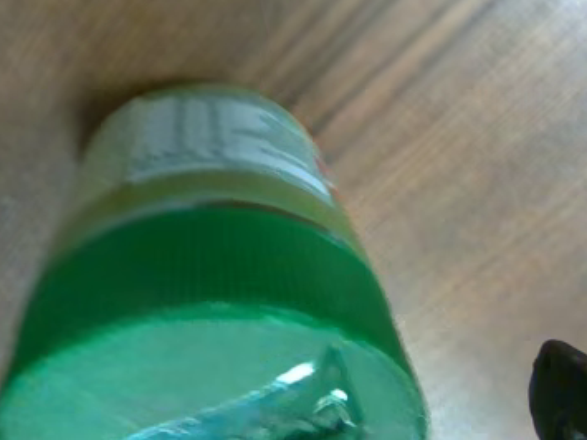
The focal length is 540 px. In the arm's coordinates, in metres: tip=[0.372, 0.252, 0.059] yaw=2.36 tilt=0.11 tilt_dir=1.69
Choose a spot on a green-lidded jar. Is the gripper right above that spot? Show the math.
Green-lidded jar: at (210, 358)
Spot straight below the gripper: (253, 370)
Gap right in the picture ~ -0.007 m
Gap up in the picture ~ 0.021 m
Picture right, in the arm's axes = (cos(yaw), sin(yaw)) = (cos(2.36), sin(2.36)) = (-0.710, 0.704)
Picture up, in the arm's axes = (-sin(yaw), cos(yaw)) = (-0.704, -0.710)
Move = gap right * picture right + gap up * picture up = -0.007 * (-0.710, 0.704) + 0.021 * (-0.704, -0.710) = (-0.010, -0.020) m
Target = tip + move = (0.372, 0.252) + (-0.010, -0.020) = (0.362, 0.232) m
Distance to move = sqrt((-0.010)**2 + (-0.020)**2) = 0.022 m
Lined up (within 0.02 m)? 0.022 >= 0.02, so no
